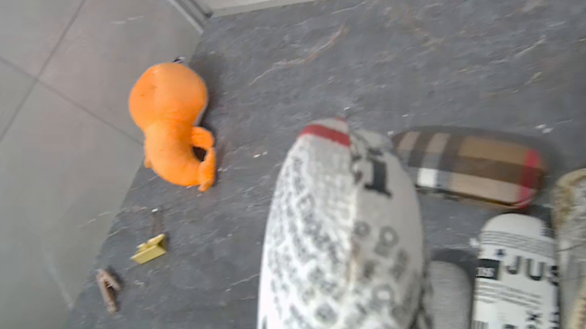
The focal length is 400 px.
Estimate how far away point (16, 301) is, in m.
0.630
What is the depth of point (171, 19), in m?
0.809
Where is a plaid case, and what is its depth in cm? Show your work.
Pixel: (485, 169)
Endpoints: (460, 198), (474, 134)
Span in the image = √((474 - 460)² + (198 - 134)²) = 66 px
Actual span ≈ 6.1 cm
Distance = focal length · actual span / span in the image = 400 · 6.1 / 66 = 37.0 cm
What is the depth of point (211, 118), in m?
0.664
